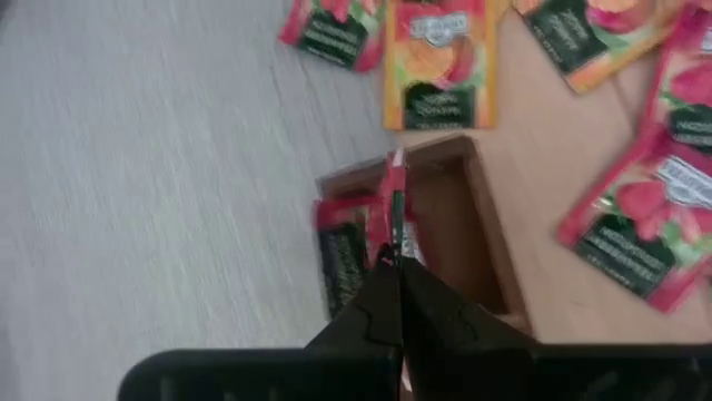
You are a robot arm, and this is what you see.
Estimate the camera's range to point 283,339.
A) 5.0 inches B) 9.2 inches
B
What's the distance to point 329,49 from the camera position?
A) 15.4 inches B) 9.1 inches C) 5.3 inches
B
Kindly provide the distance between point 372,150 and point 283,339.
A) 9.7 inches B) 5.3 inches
B
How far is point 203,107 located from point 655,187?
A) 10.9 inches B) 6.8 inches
A
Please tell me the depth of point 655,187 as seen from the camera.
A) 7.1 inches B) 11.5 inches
A
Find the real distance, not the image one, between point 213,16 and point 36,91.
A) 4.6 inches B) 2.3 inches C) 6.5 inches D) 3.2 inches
C
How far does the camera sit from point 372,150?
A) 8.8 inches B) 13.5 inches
A
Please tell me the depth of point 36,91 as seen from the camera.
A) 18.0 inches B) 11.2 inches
B
